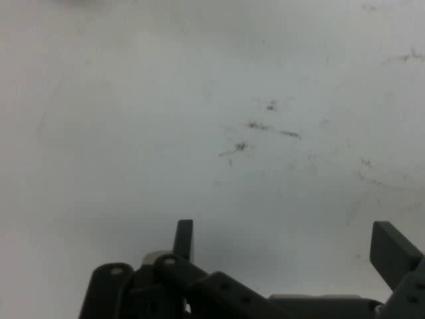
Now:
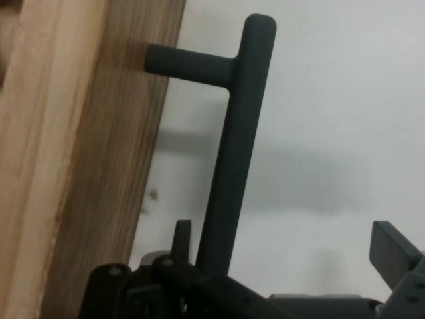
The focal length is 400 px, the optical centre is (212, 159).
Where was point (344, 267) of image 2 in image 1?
out of view
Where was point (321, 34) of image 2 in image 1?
out of view
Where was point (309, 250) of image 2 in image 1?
out of view
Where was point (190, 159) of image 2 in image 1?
out of view
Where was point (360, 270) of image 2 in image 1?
out of view
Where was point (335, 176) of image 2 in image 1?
out of view
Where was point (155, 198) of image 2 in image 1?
out of view
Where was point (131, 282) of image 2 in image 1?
on the gripper
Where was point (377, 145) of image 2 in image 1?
out of view
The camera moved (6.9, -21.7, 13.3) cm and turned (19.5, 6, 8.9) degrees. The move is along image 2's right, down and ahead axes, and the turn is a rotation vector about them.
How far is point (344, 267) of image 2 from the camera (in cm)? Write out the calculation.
Same point in image 1: out of view, so can't triangulate
Estimated depth ≈ 24.3 cm
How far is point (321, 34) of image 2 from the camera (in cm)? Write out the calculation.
Same point in image 1: out of view, so can't triangulate
Estimated depth ≈ 25.7 cm
